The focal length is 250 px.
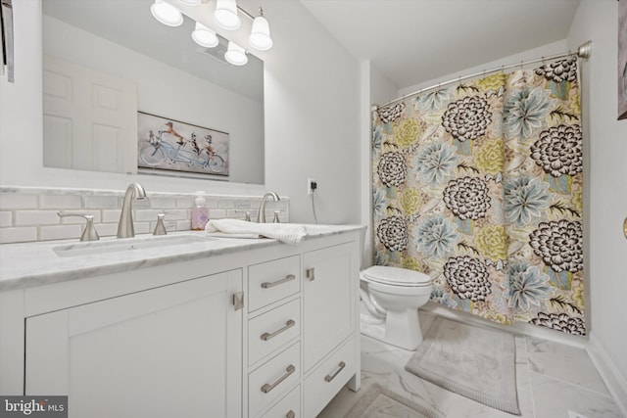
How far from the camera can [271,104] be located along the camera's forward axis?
1.54 metres

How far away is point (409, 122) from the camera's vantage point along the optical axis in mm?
2180

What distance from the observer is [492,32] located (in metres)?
1.98

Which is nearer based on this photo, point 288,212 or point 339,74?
point 288,212

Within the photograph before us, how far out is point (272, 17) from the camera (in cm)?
153

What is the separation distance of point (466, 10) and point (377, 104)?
919mm

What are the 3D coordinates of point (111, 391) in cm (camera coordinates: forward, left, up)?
(49, 39, -35)

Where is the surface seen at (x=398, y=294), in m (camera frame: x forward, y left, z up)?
(1.60, -0.53, -0.54)

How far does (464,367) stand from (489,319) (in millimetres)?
605

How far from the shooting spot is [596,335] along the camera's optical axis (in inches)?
58.9

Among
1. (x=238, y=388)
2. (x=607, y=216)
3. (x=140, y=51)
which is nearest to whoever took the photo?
(x=238, y=388)

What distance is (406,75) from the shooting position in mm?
2641

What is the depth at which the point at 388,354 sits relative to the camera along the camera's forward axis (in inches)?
61.9

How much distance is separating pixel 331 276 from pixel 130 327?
73cm

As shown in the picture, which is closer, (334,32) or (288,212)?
(288,212)

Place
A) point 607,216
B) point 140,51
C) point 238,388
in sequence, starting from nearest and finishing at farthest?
point 238,388
point 140,51
point 607,216

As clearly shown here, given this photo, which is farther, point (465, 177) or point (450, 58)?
point (450, 58)

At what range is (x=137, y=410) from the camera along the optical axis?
53 centimetres

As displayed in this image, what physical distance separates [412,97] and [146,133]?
2.08 m

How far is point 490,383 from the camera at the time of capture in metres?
1.30

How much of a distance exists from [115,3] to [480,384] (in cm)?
234

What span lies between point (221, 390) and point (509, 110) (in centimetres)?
229

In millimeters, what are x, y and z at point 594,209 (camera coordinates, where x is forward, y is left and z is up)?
(1484, -1640, 0)
